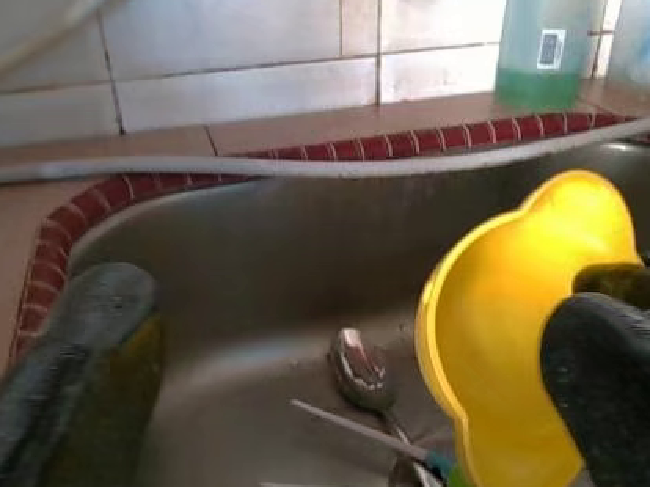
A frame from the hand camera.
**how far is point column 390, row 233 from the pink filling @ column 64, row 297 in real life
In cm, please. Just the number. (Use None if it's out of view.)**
None

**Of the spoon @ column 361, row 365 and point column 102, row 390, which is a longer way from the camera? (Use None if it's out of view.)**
spoon @ column 361, row 365

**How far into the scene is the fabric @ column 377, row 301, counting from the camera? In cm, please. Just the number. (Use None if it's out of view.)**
None

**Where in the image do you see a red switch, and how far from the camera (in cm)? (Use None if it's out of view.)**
None

